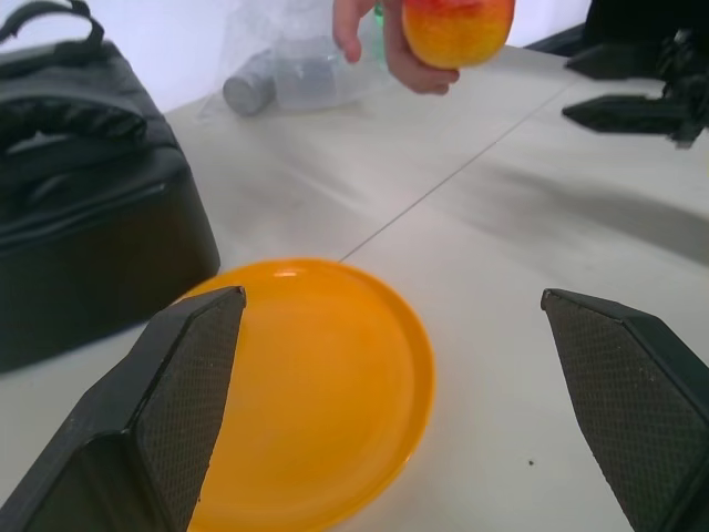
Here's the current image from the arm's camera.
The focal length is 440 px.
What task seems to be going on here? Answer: A person seems to be holding out a piece of fruit for a robot to take, perhaps to put on the orange plate.
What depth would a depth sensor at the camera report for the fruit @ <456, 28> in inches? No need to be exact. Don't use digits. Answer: Ten inches
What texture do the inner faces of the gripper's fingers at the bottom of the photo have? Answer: A fine grid-like texture
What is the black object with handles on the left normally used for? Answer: Carrying things
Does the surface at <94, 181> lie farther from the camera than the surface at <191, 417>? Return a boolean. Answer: True
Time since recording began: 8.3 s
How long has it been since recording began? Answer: It has been 8.3 seconds since recording began.
